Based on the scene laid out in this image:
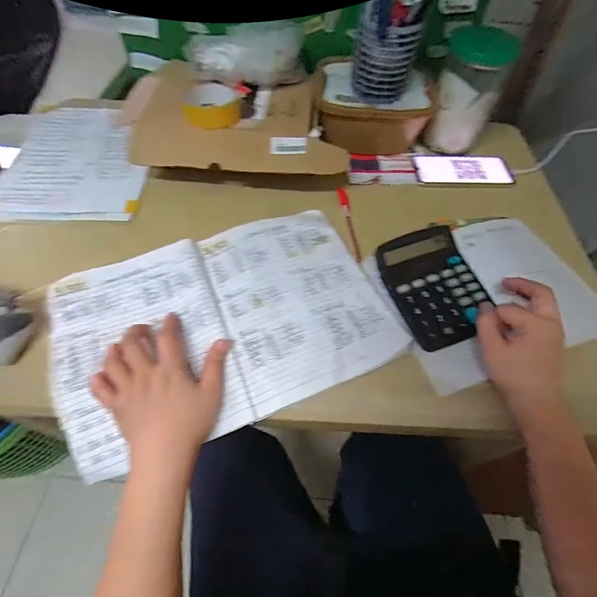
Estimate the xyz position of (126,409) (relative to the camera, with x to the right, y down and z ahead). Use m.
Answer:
(-0.168, 0.108, 0.349)

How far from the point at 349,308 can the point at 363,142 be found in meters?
0.320

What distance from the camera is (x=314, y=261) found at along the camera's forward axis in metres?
0.463

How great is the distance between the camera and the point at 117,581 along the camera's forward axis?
0.287m

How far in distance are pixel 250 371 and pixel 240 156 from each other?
316mm

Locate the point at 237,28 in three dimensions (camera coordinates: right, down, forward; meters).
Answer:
(-0.096, -0.425, 0.562)

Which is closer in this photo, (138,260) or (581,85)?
(138,260)

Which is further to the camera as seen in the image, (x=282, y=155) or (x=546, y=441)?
(x=282, y=155)

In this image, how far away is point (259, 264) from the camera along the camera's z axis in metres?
0.456

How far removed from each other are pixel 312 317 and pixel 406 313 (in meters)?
0.113

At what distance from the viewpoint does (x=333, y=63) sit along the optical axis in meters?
0.585

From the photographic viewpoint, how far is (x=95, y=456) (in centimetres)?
36.2

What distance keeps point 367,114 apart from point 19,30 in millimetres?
1321

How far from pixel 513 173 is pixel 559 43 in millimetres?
977

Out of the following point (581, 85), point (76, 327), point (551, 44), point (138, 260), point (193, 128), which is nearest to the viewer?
point (76, 327)

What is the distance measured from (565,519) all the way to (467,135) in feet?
1.800

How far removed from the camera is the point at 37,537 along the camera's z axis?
2.791 ft

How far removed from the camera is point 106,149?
0.582 metres

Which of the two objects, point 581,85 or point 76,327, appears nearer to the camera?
point 76,327

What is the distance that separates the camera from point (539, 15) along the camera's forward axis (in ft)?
3.996

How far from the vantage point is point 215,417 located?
36.4 centimetres

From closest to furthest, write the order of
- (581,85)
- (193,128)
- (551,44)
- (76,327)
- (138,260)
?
(76,327) → (138,260) → (193,128) → (581,85) → (551,44)

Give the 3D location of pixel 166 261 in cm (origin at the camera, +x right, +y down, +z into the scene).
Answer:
(-17.1, -4.9, 46.3)
